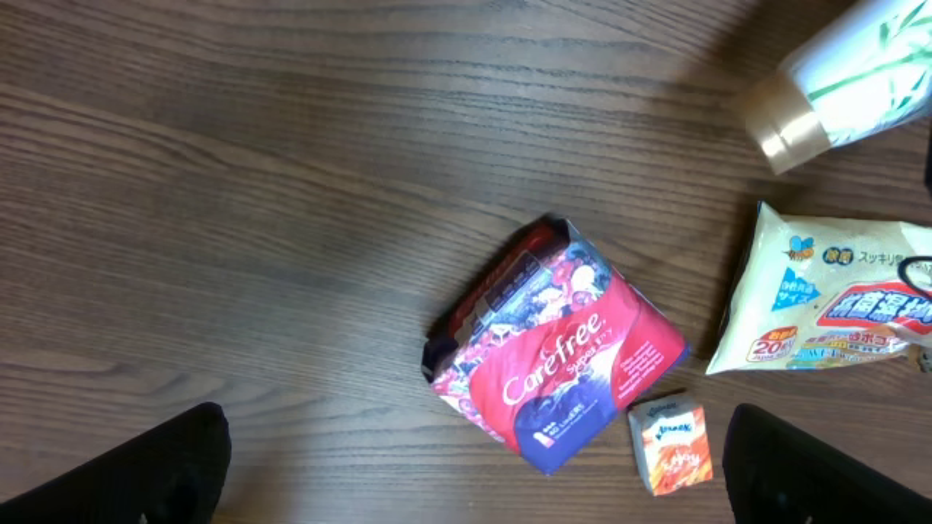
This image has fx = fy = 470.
### After releasing the cream tube at (846, 88), which way in the camera image should the wrist move to get to the packet at (551, 347), left or right?
Left.

### Does the right half of the photo contain more or less of the cream tube at (846, 88) than the left half?
More.

### If the image gets a direction arrow showing which way the gripper must move to reach the packet at (551, 347), does it point right or left?
Right.

